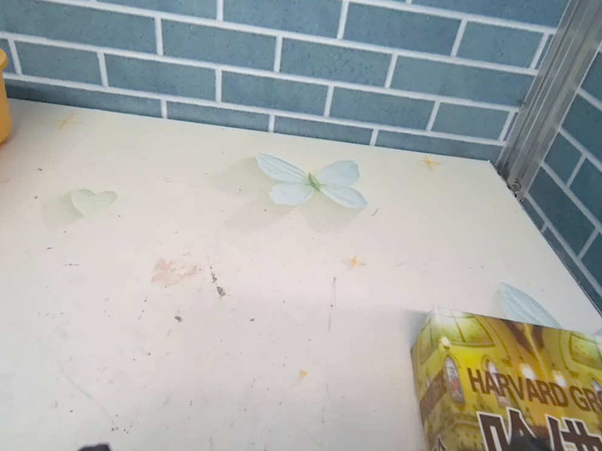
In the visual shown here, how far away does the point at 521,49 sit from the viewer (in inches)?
16.82

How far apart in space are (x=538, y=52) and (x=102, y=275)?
455mm

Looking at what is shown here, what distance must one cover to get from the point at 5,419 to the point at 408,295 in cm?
24.3

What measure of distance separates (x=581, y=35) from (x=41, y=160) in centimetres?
52.6

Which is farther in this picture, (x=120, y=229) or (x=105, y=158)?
(x=105, y=158)

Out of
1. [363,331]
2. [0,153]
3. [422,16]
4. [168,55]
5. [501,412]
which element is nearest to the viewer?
[501,412]

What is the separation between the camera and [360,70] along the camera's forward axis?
1.455ft

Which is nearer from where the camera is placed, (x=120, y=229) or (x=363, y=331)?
(x=363, y=331)

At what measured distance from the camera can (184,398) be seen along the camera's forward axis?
21.3cm

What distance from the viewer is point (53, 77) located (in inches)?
17.98

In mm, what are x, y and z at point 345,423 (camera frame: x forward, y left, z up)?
(216, -23, -97)

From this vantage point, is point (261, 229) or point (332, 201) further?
point (332, 201)

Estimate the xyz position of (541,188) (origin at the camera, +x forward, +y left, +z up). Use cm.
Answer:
(47.8, -27.8, 4.1)

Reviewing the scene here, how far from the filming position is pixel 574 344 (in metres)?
0.224

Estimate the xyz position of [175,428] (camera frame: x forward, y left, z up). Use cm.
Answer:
(20.0, 6.1, -9.2)

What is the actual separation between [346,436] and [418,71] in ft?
1.180

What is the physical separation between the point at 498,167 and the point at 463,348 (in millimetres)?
363

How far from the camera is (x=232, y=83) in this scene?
460 millimetres

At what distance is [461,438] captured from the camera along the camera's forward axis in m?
0.176

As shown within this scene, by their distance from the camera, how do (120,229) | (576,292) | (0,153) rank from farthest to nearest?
1. (0,153)
2. (576,292)
3. (120,229)

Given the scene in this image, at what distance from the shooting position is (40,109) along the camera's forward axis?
428 millimetres

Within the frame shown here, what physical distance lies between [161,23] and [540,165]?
0.450 meters

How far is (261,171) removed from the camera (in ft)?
1.313
